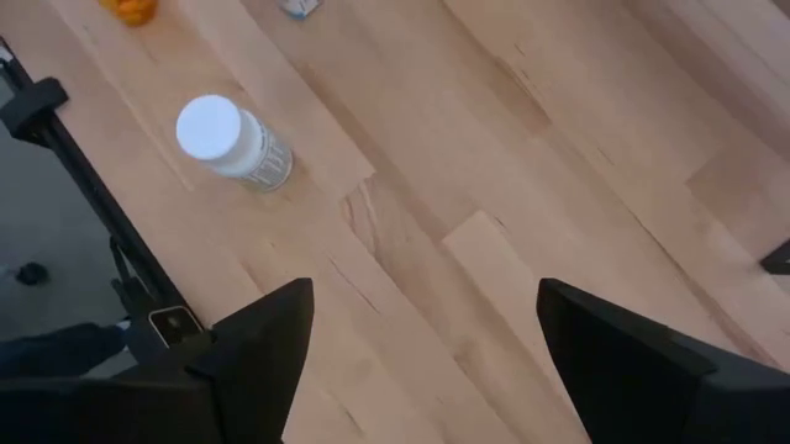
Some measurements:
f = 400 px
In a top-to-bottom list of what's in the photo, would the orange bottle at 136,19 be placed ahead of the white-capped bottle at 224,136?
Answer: Yes.
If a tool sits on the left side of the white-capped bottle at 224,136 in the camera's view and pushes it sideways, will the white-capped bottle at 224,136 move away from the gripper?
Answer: No.
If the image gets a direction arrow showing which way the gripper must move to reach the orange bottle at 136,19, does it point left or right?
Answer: Left.
